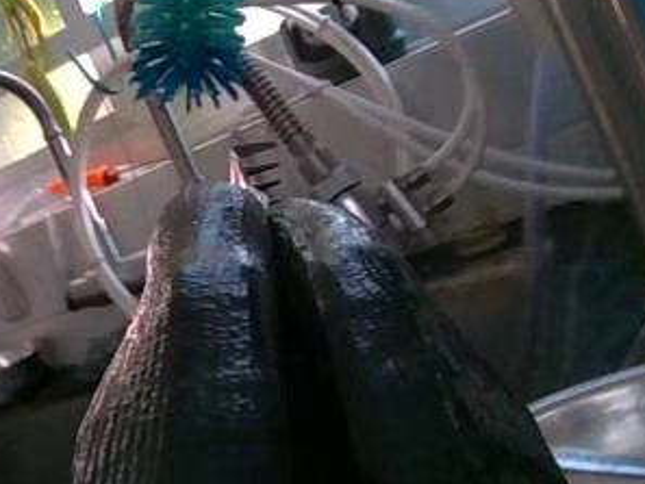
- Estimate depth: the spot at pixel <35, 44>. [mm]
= 675
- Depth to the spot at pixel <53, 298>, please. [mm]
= 729
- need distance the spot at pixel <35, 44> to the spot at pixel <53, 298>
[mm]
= 220
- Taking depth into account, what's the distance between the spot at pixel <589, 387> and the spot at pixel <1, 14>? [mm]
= 593
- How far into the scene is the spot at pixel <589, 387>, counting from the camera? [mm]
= 265
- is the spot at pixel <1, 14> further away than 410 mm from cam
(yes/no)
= Yes
